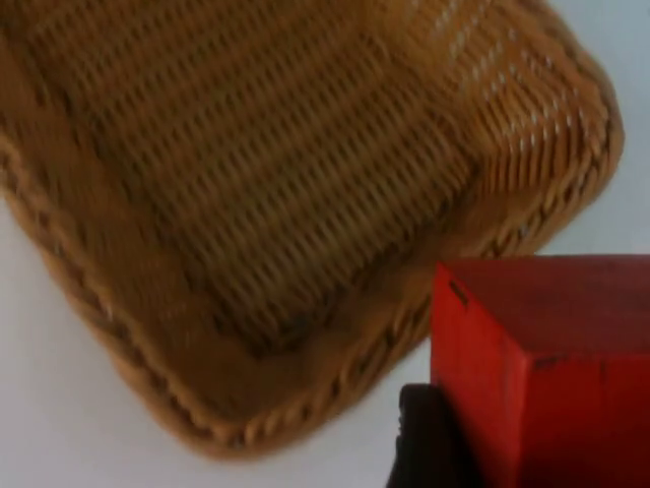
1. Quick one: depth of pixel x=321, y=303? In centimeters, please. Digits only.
26.0
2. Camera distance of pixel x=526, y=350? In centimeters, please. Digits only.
7.6
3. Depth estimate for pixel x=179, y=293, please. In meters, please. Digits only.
0.247
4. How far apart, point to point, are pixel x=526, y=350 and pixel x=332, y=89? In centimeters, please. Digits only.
22.4
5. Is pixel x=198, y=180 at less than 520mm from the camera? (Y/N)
Y
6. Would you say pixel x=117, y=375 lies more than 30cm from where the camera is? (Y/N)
N
